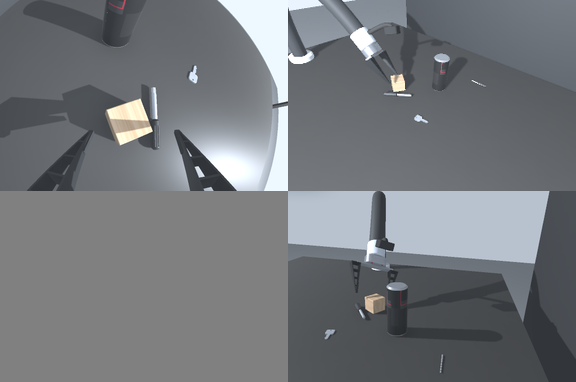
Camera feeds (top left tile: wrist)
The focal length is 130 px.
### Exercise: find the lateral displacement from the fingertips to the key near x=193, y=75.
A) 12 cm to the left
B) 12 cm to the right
B)

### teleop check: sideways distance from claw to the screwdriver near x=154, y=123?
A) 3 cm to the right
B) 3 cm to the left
A)

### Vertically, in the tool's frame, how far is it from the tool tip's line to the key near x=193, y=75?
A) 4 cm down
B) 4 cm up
B)

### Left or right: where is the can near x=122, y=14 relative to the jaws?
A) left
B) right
A)

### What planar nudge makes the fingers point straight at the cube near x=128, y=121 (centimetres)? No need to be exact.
1 cm to the left, 1 cm up

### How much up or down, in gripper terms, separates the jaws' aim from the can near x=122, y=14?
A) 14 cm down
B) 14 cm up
B)

